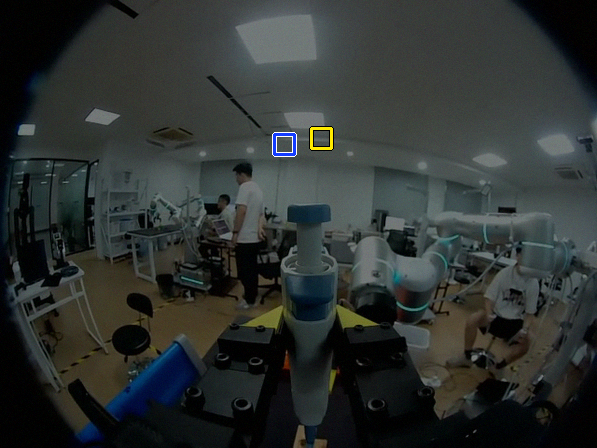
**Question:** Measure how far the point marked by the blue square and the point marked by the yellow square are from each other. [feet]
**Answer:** 2.9 ft

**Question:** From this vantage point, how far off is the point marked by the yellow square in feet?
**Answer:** 11.5 ft

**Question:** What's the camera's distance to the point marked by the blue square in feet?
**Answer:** 13.0 ft

